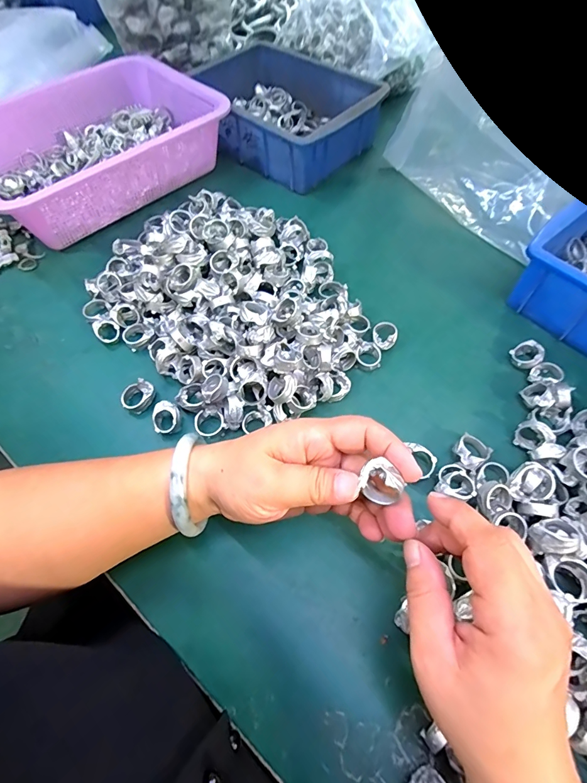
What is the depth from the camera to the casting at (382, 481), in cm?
21.5
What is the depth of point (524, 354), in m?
0.351
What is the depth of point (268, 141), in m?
0.505
